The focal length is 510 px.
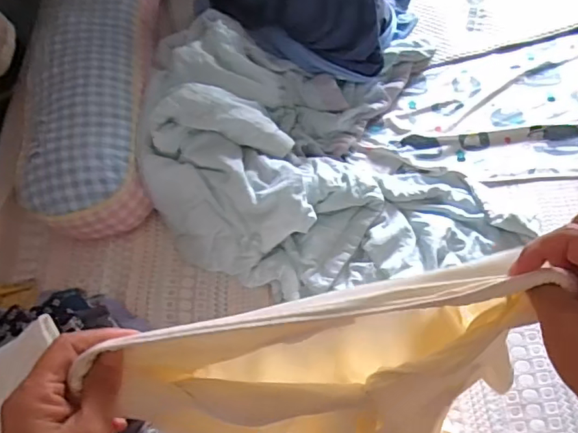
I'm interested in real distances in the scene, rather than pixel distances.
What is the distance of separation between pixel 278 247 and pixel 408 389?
0.568 metres

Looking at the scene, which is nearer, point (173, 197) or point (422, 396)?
point (422, 396)

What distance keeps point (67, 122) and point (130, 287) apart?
32.8cm

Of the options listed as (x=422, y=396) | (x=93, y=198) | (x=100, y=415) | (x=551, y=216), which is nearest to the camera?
(x=100, y=415)

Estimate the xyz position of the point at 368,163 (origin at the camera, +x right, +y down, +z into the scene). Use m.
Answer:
(0.171, -0.103, 1.077)

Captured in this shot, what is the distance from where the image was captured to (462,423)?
744 millimetres

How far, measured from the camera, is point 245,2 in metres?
1.169

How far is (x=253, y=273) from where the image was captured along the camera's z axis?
925mm

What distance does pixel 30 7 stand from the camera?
1564 millimetres

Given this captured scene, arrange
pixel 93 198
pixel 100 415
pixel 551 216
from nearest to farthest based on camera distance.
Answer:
pixel 100 415 → pixel 551 216 → pixel 93 198

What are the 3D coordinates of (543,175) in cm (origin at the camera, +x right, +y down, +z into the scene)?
(50.9, -7.9, 98.5)

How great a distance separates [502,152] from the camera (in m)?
1.028

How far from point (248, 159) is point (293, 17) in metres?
0.339

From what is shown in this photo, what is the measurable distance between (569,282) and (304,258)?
25.99 inches

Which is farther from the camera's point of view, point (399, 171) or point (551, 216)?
point (399, 171)

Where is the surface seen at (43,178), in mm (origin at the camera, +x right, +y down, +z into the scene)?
(-432, -57, 1028)

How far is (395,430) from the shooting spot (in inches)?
18.39

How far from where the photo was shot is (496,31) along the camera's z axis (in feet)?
3.945

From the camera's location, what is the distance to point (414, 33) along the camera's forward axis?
1.246 metres

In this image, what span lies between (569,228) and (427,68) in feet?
3.327

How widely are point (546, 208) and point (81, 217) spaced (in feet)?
2.858

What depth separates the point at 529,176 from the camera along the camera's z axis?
983mm
